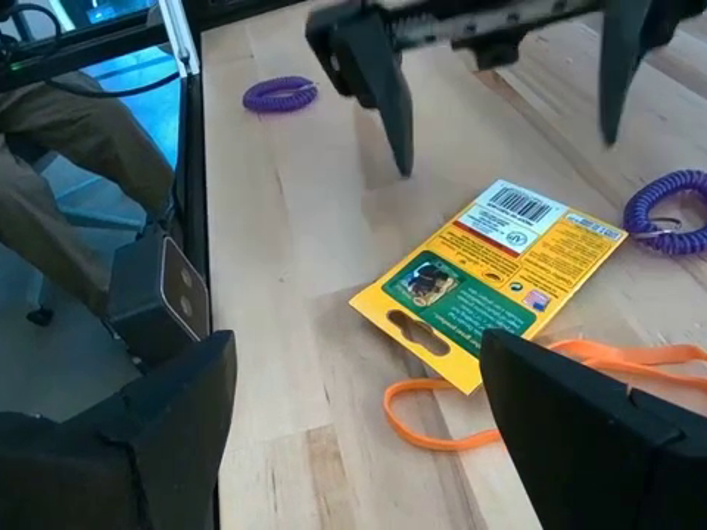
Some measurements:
### what depth is the point at (346, 75) at
a. 25.3 centimeters b. 3.7 centimeters c. 7.0 centimeters d. 13.3 centimeters
a.

### Give the depth of the point at (324, 239) relative to the camera.
a. 27.2 centimeters b. 8.1 centimeters c. 12.1 centimeters d. 18.1 centimeters
a.

### Tell me the distance between the camera and the point at (623, 418).
a. 2.5 centimeters b. 4.1 centimeters c. 1.5 centimeters d. 6.7 centimeters
d.

### How far does the camera sit from the point at (326, 136)?
a. 63.0 centimeters b. 18.5 centimeters c. 34.2 centimeters d. 116.1 centimeters
c.

### distance from camera to the point at (122, 501)?
a. 8.7 centimeters b. 5.4 centimeters
b.

### Please report the distance between the lens and the point at (695, 192).
a. 38.9 centimeters b. 15.7 centimeters c. 24.7 centimeters
c.

### depth of the point at (461, 178)
a. 16.3 centimeters b. 28.7 centimeters
b.

### How far is the point at (623, 418) to the point at (695, 192)?
a. 45.2 centimeters b. 11.9 centimeters c. 23.2 centimeters
c.

